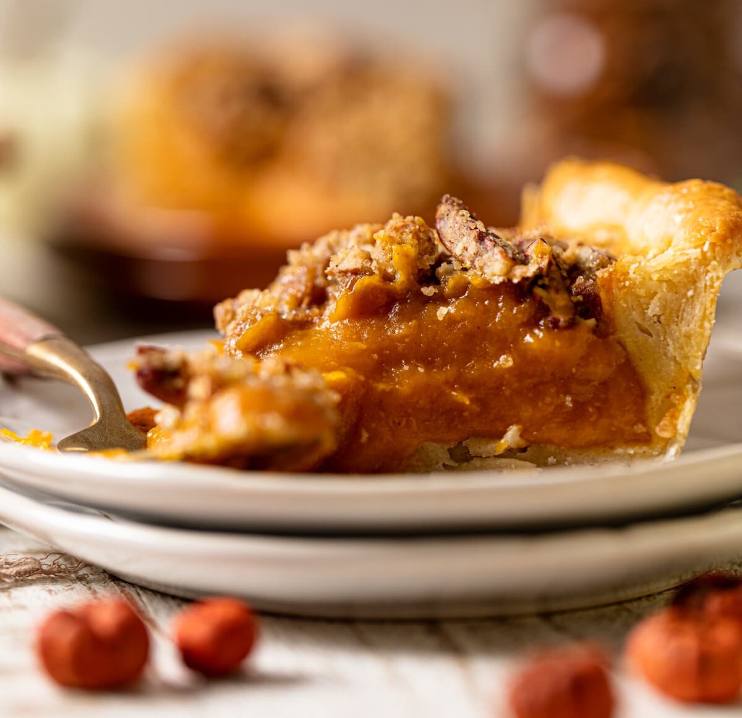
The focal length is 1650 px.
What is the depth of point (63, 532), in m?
0.285
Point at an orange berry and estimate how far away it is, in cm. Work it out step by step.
Position in the image: (94, 645)
Opposite edges: (38, 650), (148, 641)
Span in pixels = sqrt((148 - 38)**2 + (650 - 641)**2) = 110 px
Physical span ~ 1.7 cm
Distance = focal length * physical span / span in pixels = 1650 * 1.7 / 110 = 25.5 cm
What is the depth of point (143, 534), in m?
0.274
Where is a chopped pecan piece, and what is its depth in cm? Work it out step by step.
Position in the image: (162, 373)
Opposite edges: (138, 346), (185, 401)
Span in pixels = sqrt((185 - 138)**2 + (401 - 346)**2) = 72 px
Physical span ~ 1.2 cm
Distance = focal length * physical span / span in pixels = 1650 * 1.2 / 72 = 27.5 cm
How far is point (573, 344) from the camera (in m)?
0.326
